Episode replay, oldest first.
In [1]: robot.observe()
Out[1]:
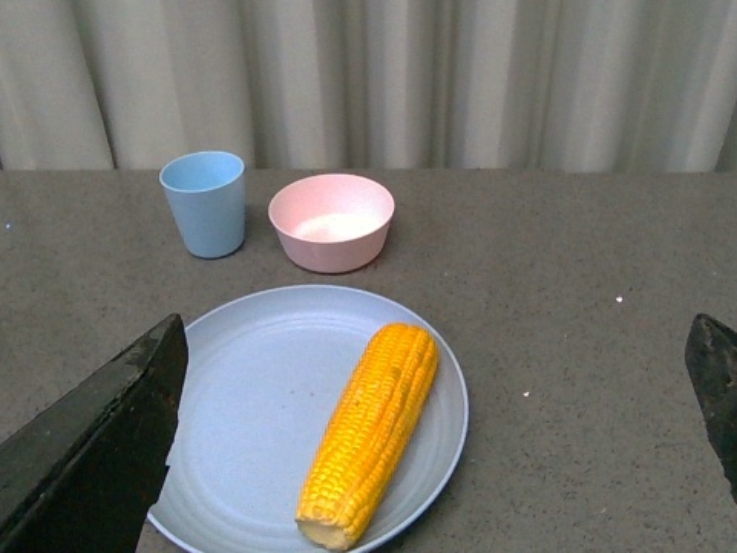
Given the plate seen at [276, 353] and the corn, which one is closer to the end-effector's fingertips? corn
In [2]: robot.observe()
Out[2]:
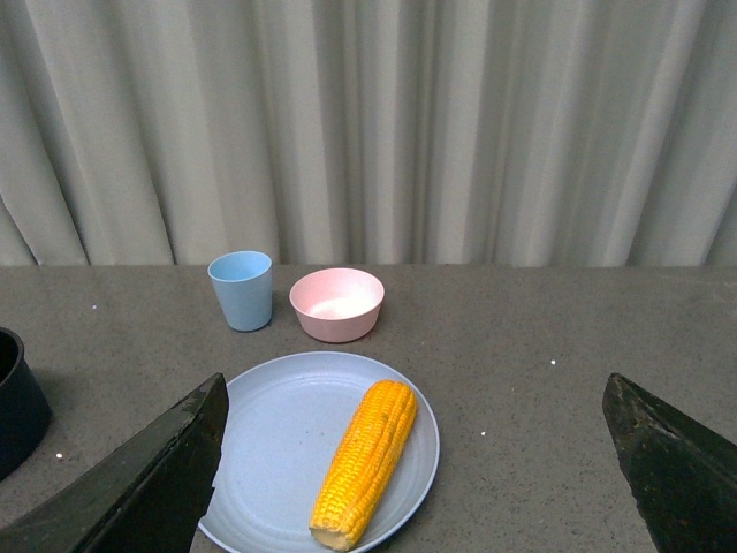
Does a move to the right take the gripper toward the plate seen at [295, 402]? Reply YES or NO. NO
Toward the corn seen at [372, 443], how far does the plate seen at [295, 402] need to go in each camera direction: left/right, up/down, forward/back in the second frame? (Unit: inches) 3.1 right, 0.3 down, 3.9 back
